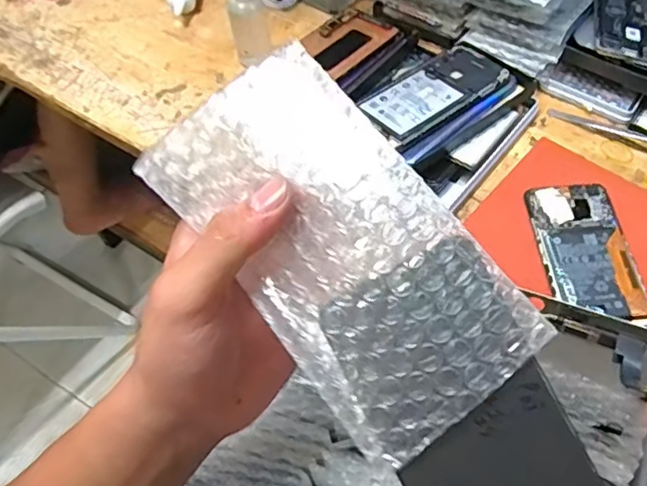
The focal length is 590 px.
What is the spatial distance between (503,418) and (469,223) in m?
0.29

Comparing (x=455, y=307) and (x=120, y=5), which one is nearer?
(x=455, y=307)

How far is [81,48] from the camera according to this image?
2.211 feet

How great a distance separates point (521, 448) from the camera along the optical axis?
22.3 centimetres

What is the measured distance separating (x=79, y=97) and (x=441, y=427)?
53.2 centimetres

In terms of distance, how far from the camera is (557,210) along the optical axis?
47.6cm

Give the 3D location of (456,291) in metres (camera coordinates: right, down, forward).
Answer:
(0.053, 0.019, 0.227)

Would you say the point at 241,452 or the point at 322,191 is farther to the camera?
the point at 241,452

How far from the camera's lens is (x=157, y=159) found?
267mm

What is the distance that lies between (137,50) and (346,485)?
51.2cm

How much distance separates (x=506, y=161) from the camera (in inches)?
20.76

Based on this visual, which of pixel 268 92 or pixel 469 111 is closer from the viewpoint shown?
pixel 268 92

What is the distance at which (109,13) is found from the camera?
2.339ft

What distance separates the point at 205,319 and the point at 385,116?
0.33m

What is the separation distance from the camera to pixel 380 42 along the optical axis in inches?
23.43

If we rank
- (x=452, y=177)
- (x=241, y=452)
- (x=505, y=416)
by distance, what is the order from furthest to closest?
(x=452, y=177) → (x=241, y=452) → (x=505, y=416)

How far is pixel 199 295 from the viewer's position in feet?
0.79

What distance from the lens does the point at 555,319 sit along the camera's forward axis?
1.069 feet

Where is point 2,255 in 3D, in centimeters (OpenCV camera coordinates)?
(-66.5, 2.8, 138.3)

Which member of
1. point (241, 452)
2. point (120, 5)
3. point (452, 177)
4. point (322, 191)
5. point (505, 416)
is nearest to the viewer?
point (505, 416)

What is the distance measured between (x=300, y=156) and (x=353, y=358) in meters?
0.09

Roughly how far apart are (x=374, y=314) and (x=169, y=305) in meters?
0.08

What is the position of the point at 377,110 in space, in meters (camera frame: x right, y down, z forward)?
(0.050, -0.119, 0.529)
